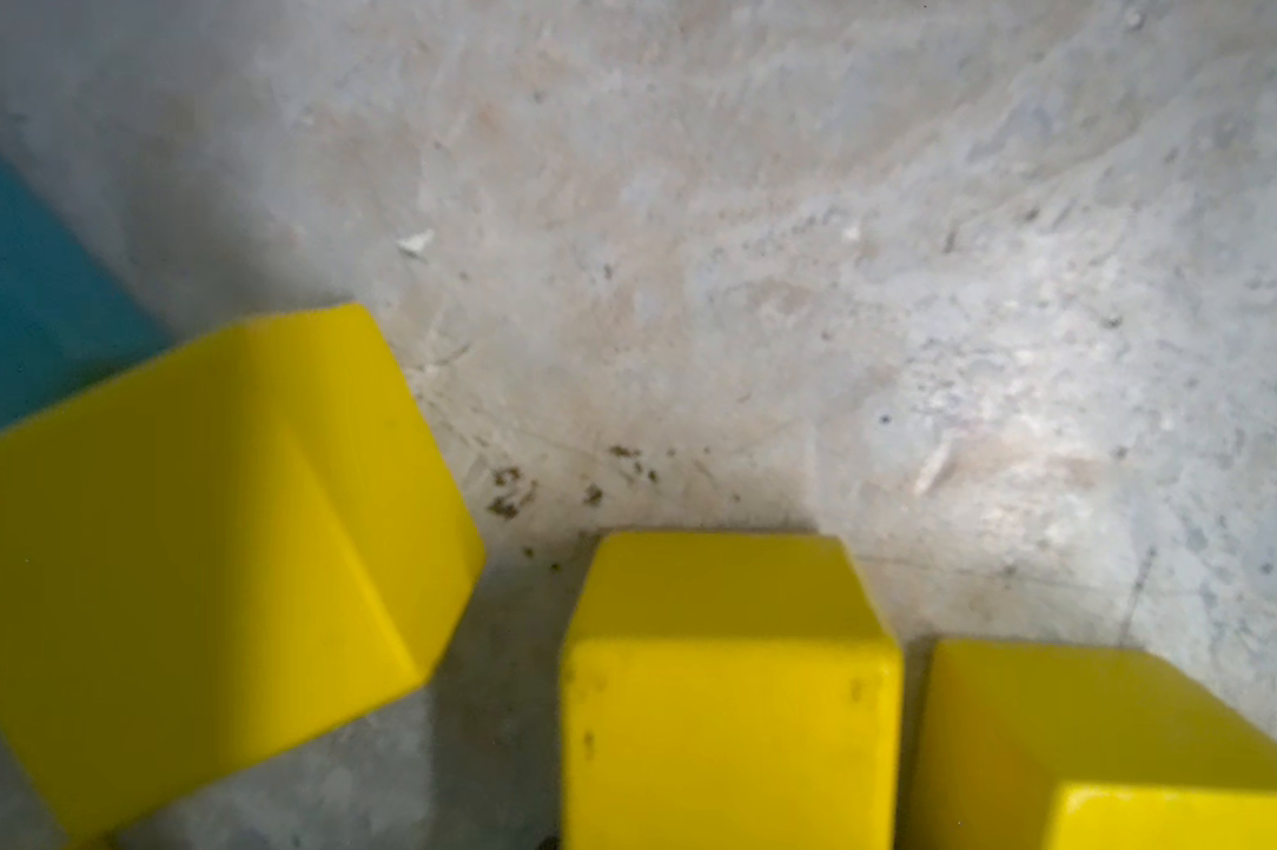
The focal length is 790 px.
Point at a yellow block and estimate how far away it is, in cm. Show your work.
Location: (730, 741)
Edge pixels: (562, 821), (893, 821)
Span in pixels = 893 - 562 = 331 px
Actual span ≈ 2.8 cm
Depth = focal length × actual span / span in pixels = 790 × 2.8 / 331 = 6.7 cm
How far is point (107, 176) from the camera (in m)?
0.081
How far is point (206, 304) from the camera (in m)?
0.084
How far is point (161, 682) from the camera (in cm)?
6.2
